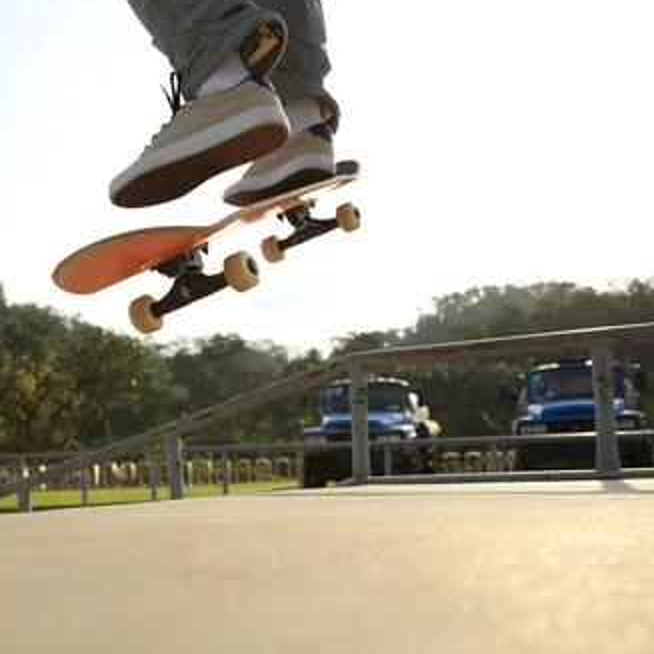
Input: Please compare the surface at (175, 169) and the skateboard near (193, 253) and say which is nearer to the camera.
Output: surface at (175, 169)
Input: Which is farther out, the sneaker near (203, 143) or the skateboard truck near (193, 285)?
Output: skateboard truck
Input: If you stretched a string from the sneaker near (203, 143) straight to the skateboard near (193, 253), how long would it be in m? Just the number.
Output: 0.4
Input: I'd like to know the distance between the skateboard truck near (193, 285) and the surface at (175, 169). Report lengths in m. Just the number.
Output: 0.4
